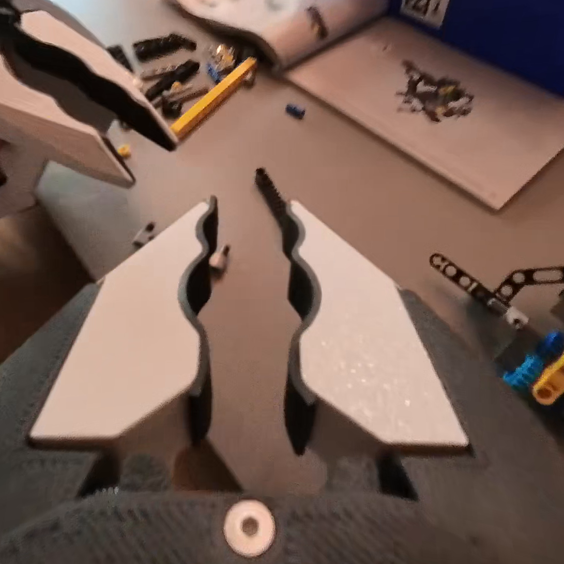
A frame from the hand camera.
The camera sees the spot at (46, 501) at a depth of 2 inches.
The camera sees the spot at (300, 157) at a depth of 11 inches.
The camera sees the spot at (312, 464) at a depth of 7 inches.
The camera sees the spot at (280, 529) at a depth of 2 inches.
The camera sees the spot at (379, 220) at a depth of 10 inches.
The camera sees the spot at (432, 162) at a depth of 11 inches.
